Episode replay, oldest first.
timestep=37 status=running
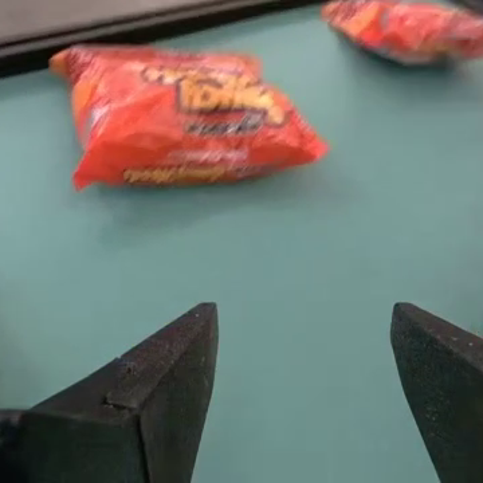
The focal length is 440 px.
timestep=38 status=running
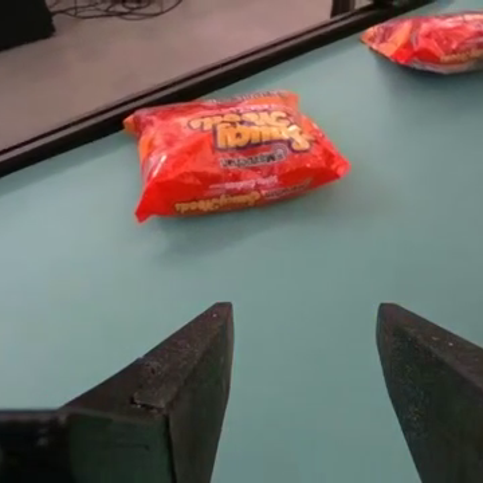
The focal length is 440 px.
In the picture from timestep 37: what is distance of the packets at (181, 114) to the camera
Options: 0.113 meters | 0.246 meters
0.246 meters
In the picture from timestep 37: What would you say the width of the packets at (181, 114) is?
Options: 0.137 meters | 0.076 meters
0.137 meters
